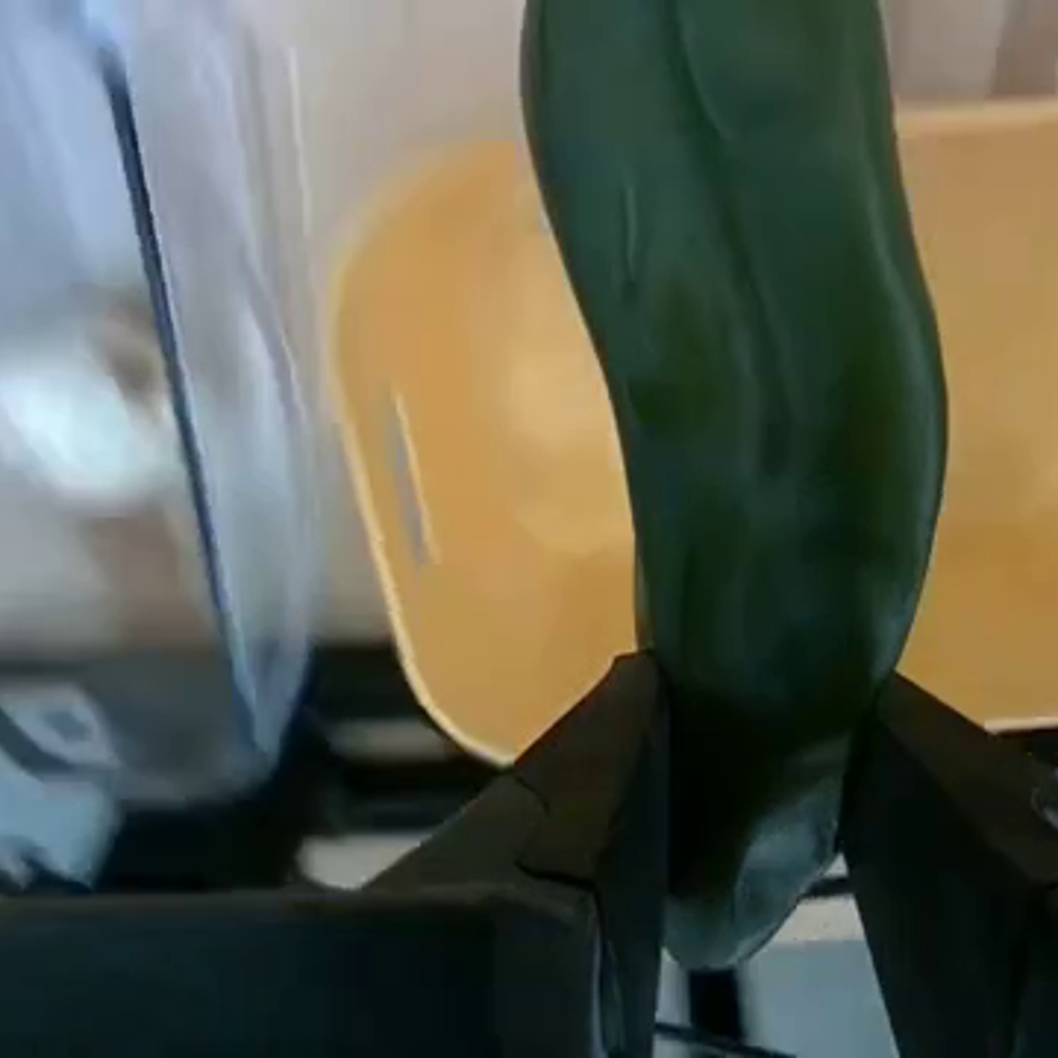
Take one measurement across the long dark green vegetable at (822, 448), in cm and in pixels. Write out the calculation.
Real size ≈ 3.0 cm
Edge pixels: (629, 481), (944, 428)
Size in pixels = √((944 − 629)² + (481 − 428)²) = 319 px
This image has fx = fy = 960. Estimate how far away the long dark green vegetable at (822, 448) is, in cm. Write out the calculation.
Distance = focal length × real size / size in pixels = 960 × 3.0 / 319 = 9.0 cm
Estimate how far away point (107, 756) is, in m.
0.281
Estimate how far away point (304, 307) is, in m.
0.243
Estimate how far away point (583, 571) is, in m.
0.280
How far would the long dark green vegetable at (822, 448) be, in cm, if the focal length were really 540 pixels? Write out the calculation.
Distance = focal length × real size / size in pixels = 540 × 3.0 / 319 = 5.1 cm
